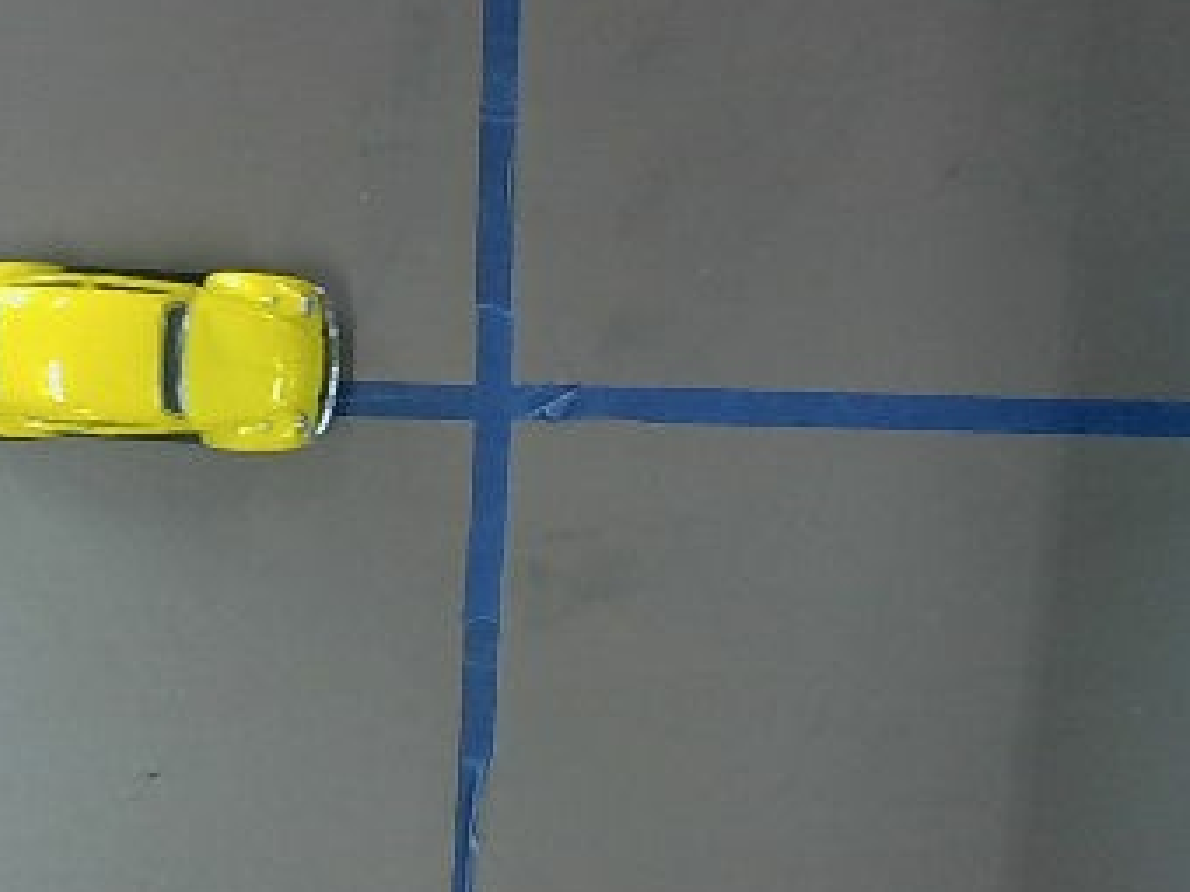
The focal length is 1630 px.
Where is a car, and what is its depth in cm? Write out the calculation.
Position in the image: (218, 362)
Endpoints: (124, 434), (130, 270)
Span in pixels = √((130 - 124)² + (434 - 270)²) = 164 px
Real span ≈ 4.4 cm
Depth = focal length × real span / span in pixels = 1630 × 4.4 / 164 = 43.7 cm
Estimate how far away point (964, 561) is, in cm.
46.0
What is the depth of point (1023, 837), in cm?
47.0
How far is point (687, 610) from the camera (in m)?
0.462
